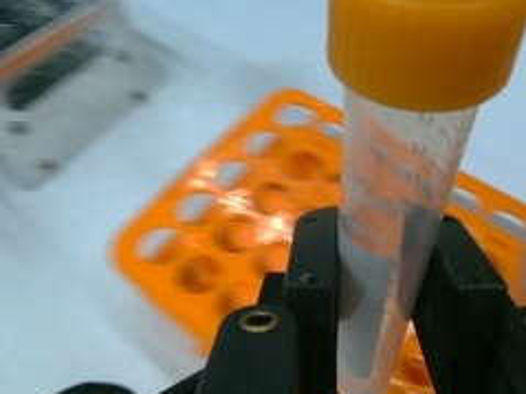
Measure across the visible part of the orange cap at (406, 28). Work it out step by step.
Actual size ~ 2.0 cm
Edge pixels: (329, 28), (522, 28)
Size in pixels = 522 - 329 = 193 px
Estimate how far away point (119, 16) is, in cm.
26.8
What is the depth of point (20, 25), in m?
0.242
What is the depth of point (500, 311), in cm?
7.3
